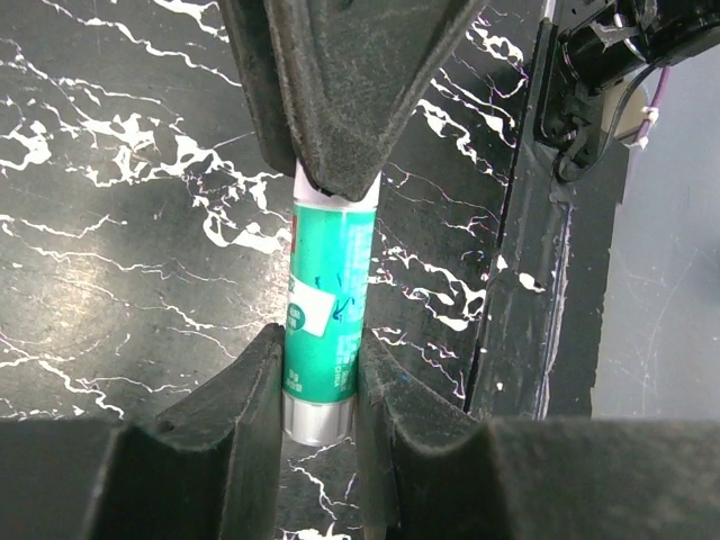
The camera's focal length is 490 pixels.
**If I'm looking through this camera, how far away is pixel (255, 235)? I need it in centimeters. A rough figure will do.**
31

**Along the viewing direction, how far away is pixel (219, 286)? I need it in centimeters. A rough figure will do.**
29

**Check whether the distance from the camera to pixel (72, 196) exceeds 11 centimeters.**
yes

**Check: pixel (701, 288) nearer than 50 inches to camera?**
yes

